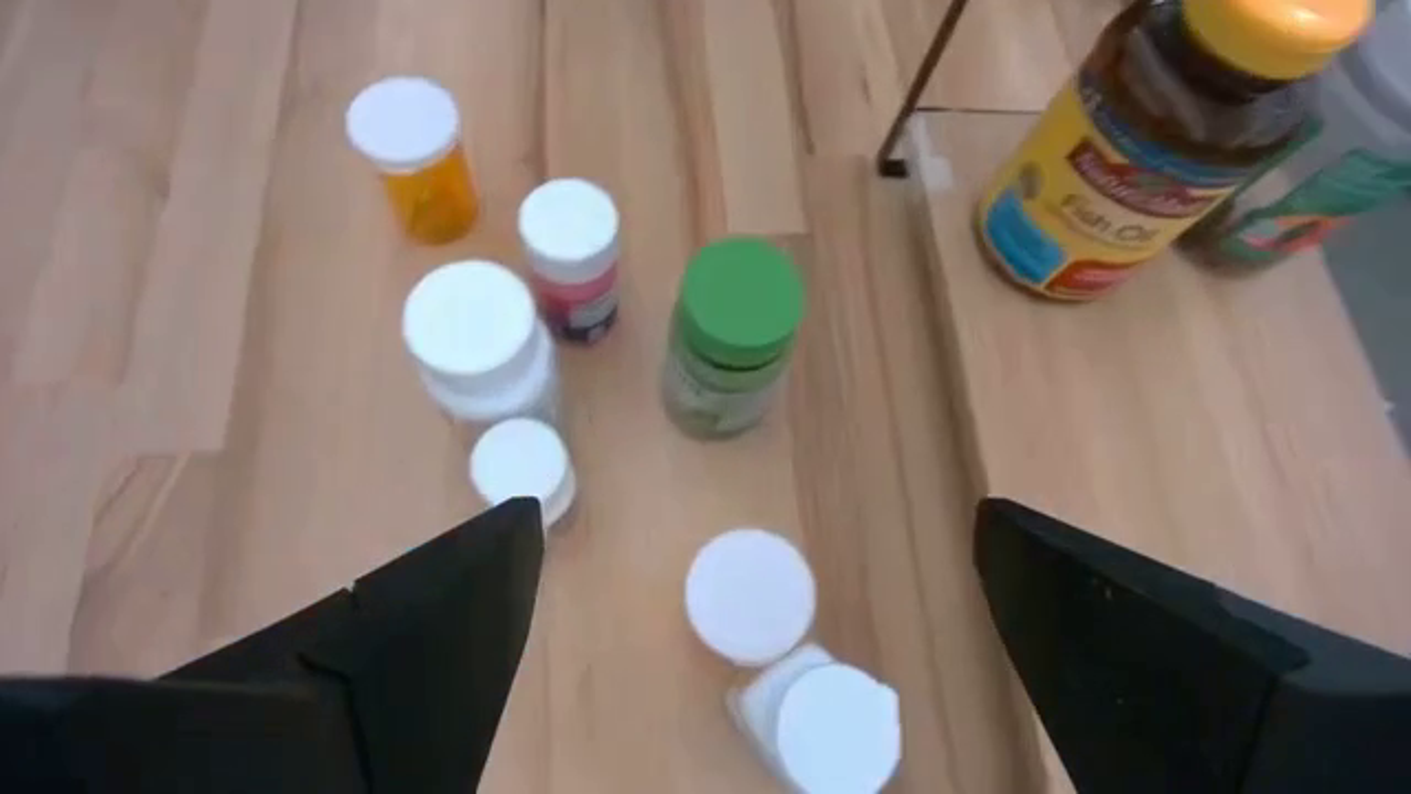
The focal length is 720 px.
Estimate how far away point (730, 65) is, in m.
0.416
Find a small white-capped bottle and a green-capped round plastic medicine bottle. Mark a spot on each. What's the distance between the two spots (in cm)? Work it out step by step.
Small white-capped bottle: pixel (472, 329), depth: about 23.7 cm
Green-capped round plastic medicine bottle: pixel (737, 318), depth: about 24.7 cm
Gap in the image plane: about 8.8 cm
Depth gap = 24.7 - 23.7 = 1.0 cm
Total distance = sqrt(gap in the image plane^2 + depth gap^2) = sqrt(8.8^2 + 1.0^2) = 8.9 cm
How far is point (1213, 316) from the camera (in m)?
0.328
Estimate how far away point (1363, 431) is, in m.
0.313
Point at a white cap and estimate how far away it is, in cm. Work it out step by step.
Position in the image: (752, 576)
Edge pixels: (750, 530), (750, 664)
Apparent size = 664 - 530 = 134 px
True size: about 4.4 cm
Distance from the camera = focal length * true size / apparent size = 720 * 4.4 / 134 = 23.6 cm
